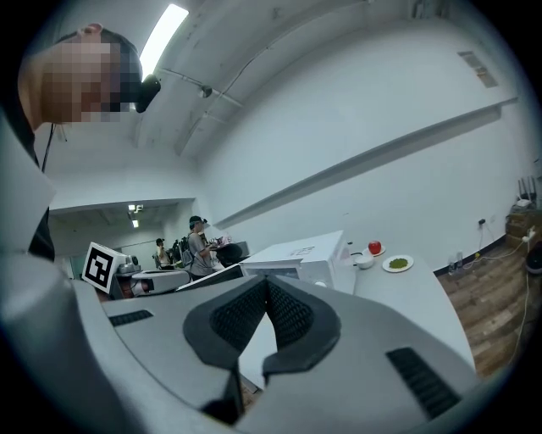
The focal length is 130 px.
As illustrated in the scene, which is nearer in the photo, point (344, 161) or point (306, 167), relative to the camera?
point (344, 161)

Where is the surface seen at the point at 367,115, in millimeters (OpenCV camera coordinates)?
(952, -940, 870)

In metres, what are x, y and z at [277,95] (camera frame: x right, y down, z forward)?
(0.121, -1.604, 1.377)

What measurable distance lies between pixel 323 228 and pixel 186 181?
279.5 centimetres

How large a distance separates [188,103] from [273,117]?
59.74 inches

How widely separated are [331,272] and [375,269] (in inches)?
17.68

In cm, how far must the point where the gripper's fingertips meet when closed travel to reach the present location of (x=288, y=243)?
58.5

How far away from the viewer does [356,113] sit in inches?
36.38

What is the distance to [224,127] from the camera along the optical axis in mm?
2054

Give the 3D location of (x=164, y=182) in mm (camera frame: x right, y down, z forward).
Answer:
(-2069, -606, 2108)

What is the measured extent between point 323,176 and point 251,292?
1.508 metres

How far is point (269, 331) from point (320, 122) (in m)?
1.711

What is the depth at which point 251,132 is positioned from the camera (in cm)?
171.8

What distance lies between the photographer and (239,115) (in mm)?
1820

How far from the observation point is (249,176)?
1846 mm

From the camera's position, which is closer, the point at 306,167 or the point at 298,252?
the point at 298,252

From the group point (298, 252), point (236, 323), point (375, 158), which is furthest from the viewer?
point (375, 158)

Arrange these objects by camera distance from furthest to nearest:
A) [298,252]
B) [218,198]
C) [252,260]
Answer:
1. [218,198]
2. [252,260]
3. [298,252]

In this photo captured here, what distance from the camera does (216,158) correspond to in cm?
228.6

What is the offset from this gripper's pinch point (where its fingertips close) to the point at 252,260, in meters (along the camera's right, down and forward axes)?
(-0.063, 0.160, 0.444)

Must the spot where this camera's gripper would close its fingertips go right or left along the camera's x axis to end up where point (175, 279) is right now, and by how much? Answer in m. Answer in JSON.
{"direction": "left", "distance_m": 0.152}

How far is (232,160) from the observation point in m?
2.020

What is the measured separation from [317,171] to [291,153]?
379mm

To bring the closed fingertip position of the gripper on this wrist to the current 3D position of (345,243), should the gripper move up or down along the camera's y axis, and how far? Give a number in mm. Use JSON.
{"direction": "down", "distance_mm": 73}

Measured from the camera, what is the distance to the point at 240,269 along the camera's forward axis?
567 mm

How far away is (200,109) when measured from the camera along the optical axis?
66.05 inches

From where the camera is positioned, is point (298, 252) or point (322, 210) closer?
point (298, 252)
